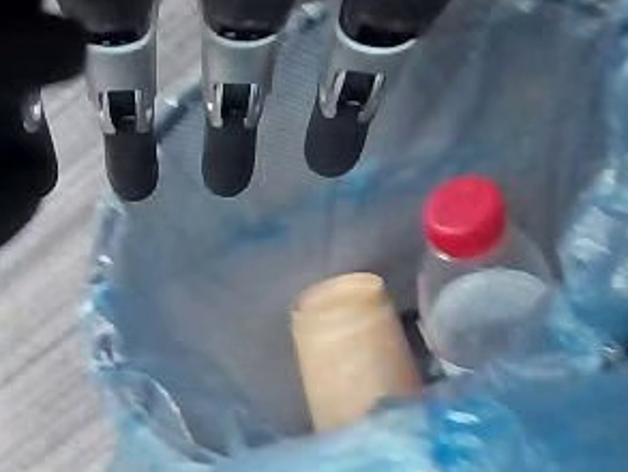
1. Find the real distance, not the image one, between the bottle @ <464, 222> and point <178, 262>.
Around 6.2 in.
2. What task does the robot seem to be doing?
Putting items in a bin
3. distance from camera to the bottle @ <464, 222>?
About 12.0 in.
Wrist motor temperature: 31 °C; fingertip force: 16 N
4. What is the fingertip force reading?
The fingertip force is 16 N.
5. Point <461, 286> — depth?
12.6 in from the camera.
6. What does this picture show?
A robotic hand with black and grey fingers is above a container lined with a blue plastic bag, which holds a clear bottle with a red cap and a tan cylindrical object.
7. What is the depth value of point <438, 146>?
It's about 15.5 in away.
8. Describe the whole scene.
Black and grey robotic fingers reach in from the top of the view over an open container lined with translucent blue plastic. Inside are a clear bottle with a red cap and a tan, roughly cylindrical object. A light grey, streaked surface is visible on the left.
